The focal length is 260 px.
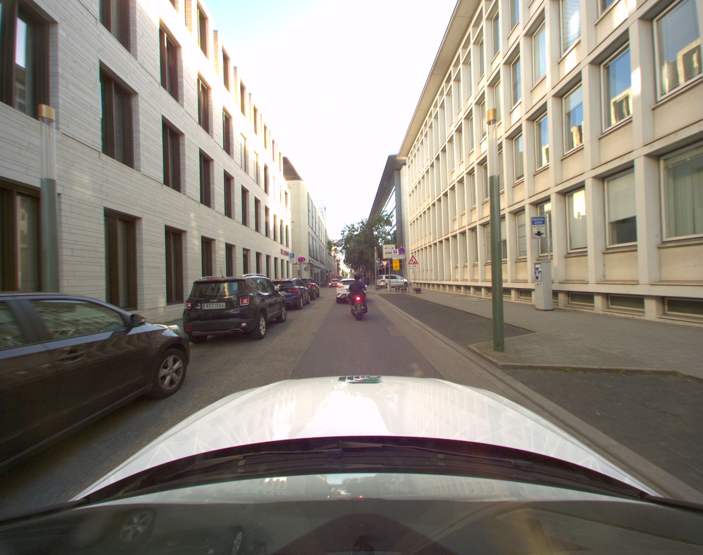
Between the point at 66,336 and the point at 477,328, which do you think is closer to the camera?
the point at 66,336

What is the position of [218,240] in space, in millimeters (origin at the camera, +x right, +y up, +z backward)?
(-7241, 1823, -13843)

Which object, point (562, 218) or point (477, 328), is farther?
point (562, 218)

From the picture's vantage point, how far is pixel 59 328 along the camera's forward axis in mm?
2399

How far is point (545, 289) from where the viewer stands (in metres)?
8.66

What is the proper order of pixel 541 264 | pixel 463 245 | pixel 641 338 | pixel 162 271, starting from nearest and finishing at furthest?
pixel 641 338 < pixel 541 264 < pixel 162 271 < pixel 463 245

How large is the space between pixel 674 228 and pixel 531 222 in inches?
119

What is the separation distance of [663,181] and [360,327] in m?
8.17

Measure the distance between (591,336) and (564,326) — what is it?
1005 millimetres

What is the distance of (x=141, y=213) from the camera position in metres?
8.67

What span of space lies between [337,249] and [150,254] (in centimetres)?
4286

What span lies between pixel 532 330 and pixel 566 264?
4.00 meters

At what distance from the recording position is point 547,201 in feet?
31.4

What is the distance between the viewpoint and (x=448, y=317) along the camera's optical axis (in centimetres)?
938

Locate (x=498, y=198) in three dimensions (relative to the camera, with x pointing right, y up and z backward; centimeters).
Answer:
(263, 141, -486)

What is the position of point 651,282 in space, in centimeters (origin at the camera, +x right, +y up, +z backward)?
(684, -15, -609)

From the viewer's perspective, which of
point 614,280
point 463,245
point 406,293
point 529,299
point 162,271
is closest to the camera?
point 614,280

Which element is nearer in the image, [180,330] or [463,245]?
[180,330]

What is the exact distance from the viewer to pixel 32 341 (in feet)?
6.96

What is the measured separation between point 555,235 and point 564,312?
2.54 metres

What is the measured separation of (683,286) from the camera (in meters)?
5.51

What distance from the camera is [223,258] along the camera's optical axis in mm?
14278

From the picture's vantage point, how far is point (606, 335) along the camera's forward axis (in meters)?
5.36
